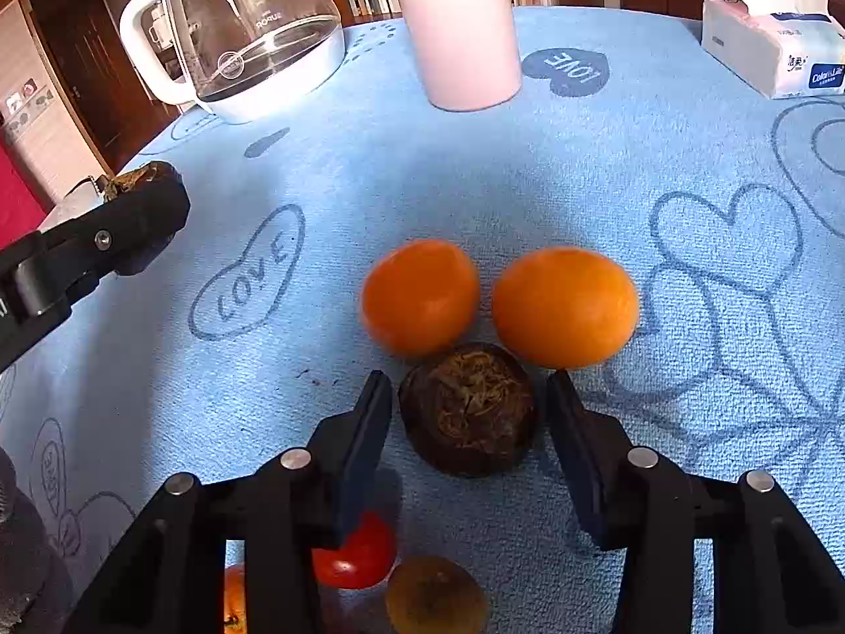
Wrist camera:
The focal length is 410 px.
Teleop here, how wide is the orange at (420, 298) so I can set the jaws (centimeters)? Approximately 3.9 cm
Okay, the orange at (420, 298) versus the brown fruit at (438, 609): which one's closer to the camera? The brown fruit
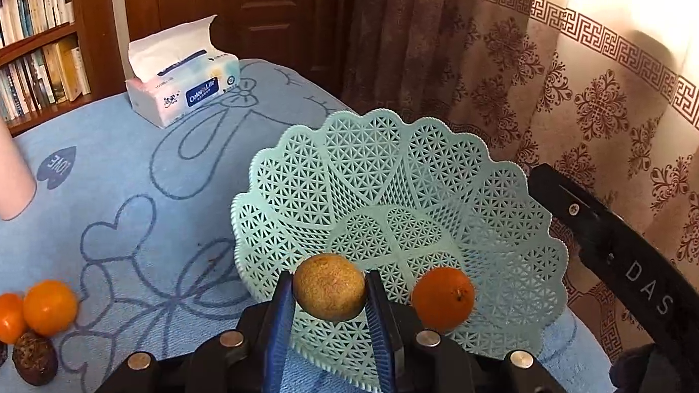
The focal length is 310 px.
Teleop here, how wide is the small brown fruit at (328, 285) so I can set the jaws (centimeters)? Approximately 2.6 cm
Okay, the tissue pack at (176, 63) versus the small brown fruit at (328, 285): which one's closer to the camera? The small brown fruit
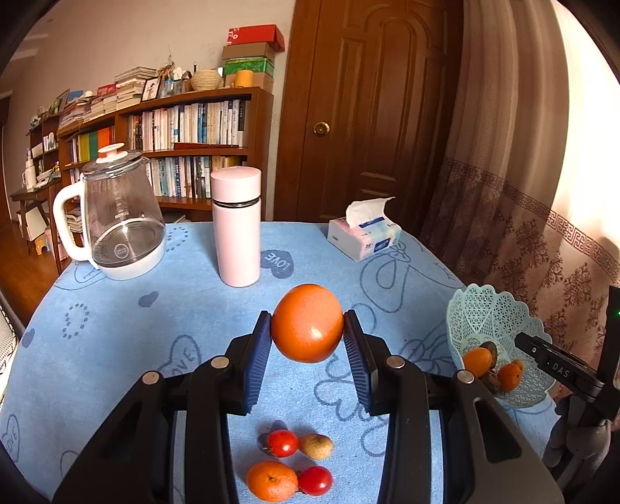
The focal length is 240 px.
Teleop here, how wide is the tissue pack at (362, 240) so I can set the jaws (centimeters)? Approximately 6.6 cm
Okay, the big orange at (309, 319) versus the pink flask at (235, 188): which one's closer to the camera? The big orange
